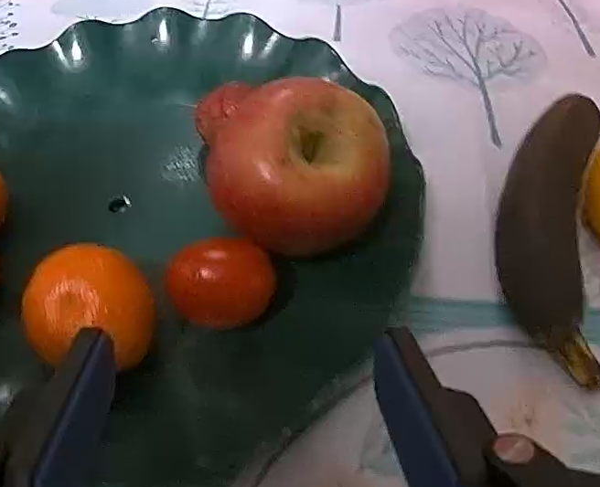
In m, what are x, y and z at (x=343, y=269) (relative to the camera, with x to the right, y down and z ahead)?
(0.016, 0.010, 0.208)

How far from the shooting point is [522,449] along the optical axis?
78 mm

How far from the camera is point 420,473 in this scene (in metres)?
0.087

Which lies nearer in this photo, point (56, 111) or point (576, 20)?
point (56, 111)

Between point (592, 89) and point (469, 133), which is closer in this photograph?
point (469, 133)

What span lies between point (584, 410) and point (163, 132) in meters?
0.221

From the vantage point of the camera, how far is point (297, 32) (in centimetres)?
31.3

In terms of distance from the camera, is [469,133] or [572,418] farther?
[469,133]

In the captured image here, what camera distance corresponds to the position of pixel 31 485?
0.071m

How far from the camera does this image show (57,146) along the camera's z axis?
0.251m

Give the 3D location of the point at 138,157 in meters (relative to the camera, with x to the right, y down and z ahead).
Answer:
(-0.074, -0.039, 0.246)

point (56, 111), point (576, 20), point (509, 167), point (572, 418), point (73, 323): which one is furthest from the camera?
point (576, 20)

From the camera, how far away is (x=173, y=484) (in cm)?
17.2

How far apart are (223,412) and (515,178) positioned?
145 mm

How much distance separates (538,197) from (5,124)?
9.95 inches

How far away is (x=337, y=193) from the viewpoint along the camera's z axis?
0.594 ft

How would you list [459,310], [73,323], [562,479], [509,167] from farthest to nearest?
[509,167] > [459,310] > [73,323] > [562,479]

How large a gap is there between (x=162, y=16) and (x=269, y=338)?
18.9cm

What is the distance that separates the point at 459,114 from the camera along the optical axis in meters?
0.275

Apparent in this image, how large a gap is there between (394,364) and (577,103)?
0.666ft

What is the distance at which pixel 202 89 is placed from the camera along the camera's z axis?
271 millimetres

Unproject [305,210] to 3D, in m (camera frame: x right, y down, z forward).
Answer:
(0.002, -0.011, 0.180)

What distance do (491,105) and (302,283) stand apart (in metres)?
0.152
